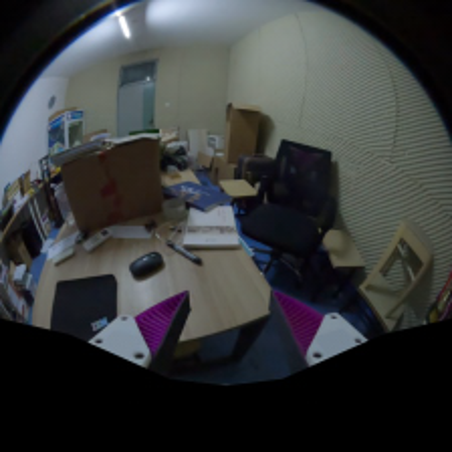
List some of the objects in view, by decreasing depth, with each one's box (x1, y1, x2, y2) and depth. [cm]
- cardboard box: [198, 151, 214, 172], 282.6 cm
- cardboard box: [210, 155, 236, 184], 244.4 cm
- cardboard box: [224, 103, 260, 163], 196.8 cm
- wooden stool: [218, 180, 258, 210], 163.0 cm
- black office chair: [242, 139, 337, 280], 126.2 cm
- wooden stool: [323, 230, 365, 297], 93.4 cm
- white book: [184, 206, 240, 248], 59.7 cm
- cardboard box: [63, 137, 163, 232], 55.7 cm
- white power strip: [83, 228, 111, 252], 52.6 cm
- black pen: [165, 240, 202, 264], 50.6 cm
- black computer mouse: [129, 252, 163, 278], 44.6 cm

